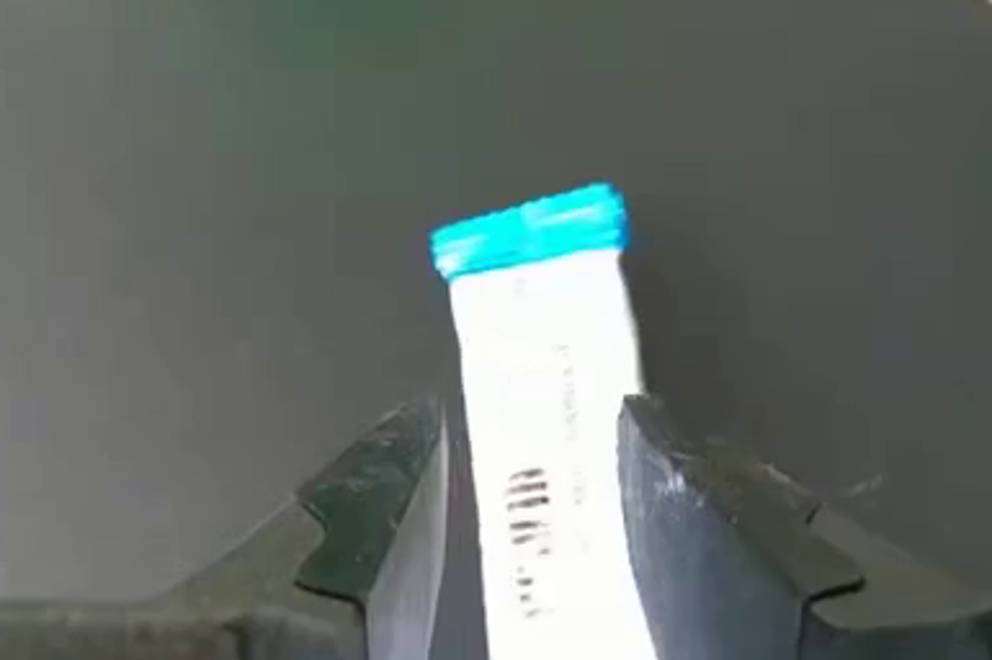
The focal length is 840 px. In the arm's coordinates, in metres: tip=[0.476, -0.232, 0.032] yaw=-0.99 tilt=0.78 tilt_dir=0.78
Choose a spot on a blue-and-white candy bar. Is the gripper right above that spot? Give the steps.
Blue-and-white candy bar: pixel (542, 465)
Where the gripper would land: (557, 470)
Gap right in the image: about -0.003 m
Gap up in the image: about 0.002 m
Image right, in the arm's axes = (cos(yaw), sin(yaw)) = (cos(-0.99), sin(-0.99)) = (0.549, -0.836)
Image up, in the arm's axes = (-sin(yaw), cos(yaw)) = (0.836, 0.549)
Move = gap right * image right + gap up * image up = -0.003 * (0.549, -0.836) + 0.002 * (0.836, 0.549) = (0.000, 0.004) m
Goal = tip + move = (0.476, -0.232) + (0.000, 0.004) = (0.476, -0.228) m
Length of the move = sqrt(0.000^2 + 0.004^2) = 0.004 m
Lined up (within 0.02 m)? 0.004 < 0.02, so yes
